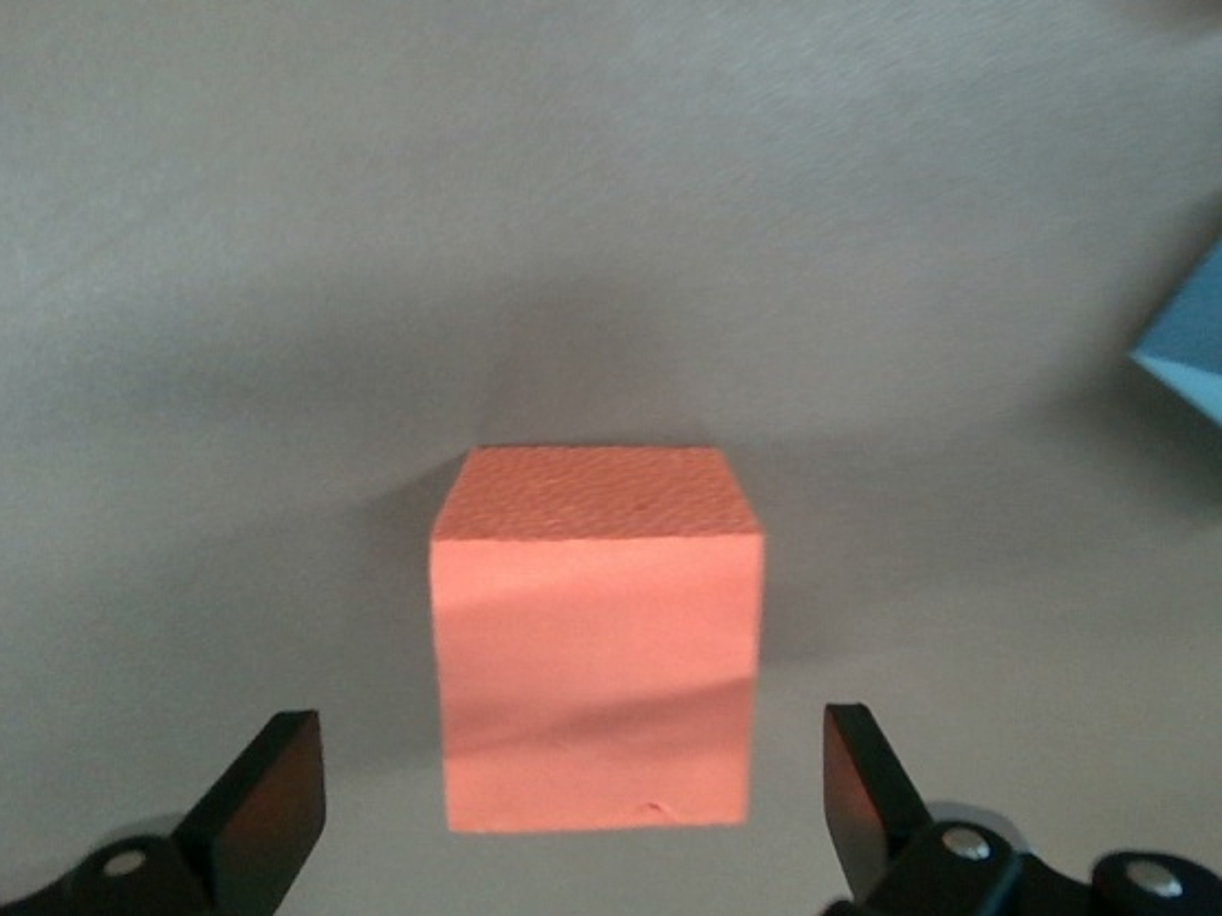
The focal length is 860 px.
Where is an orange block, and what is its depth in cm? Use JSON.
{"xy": [597, 639], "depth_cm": 15.8}
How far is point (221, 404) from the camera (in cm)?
19.9
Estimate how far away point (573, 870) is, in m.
0.237
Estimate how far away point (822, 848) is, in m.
0.240
